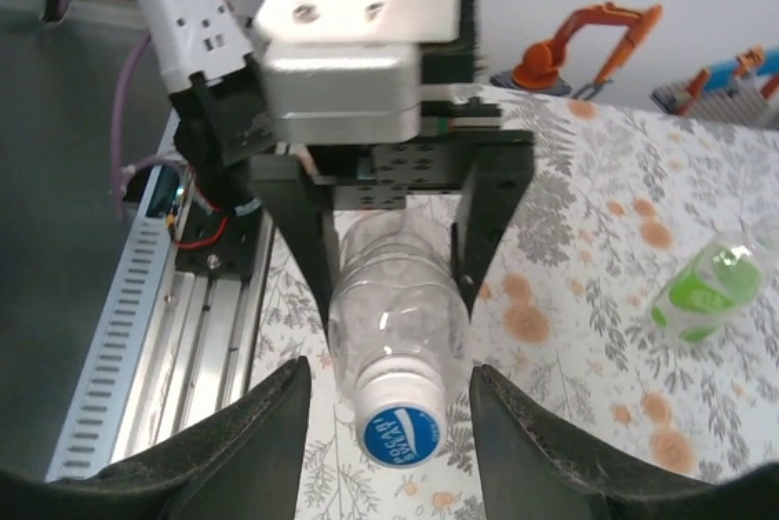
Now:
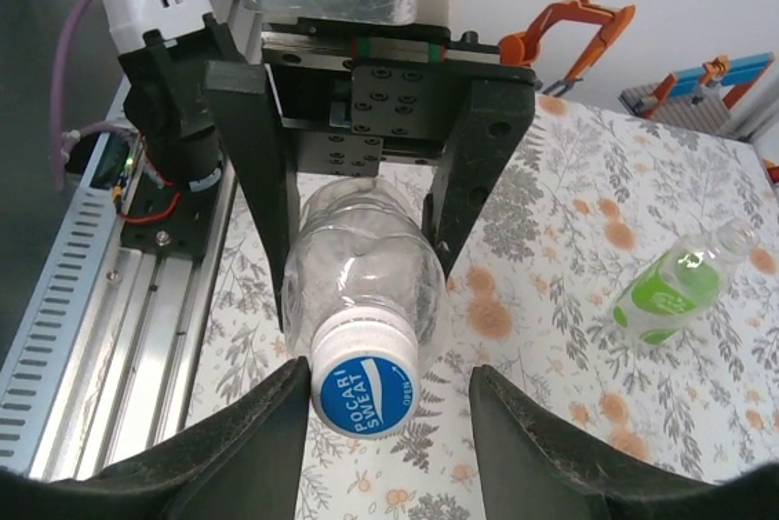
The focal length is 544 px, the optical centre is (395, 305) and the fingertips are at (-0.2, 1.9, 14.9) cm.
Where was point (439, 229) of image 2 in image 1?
[462, 264]
